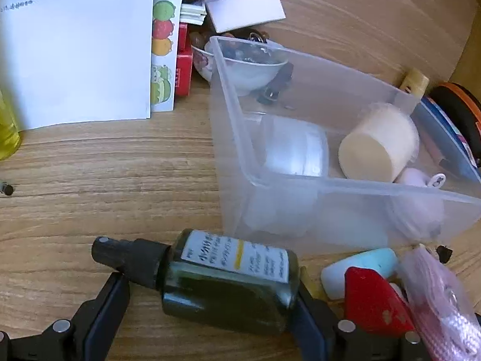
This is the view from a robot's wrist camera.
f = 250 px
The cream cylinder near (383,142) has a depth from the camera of 143 mm.
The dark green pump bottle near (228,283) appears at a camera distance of 91 mm.
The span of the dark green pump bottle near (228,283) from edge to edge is 37 mm.
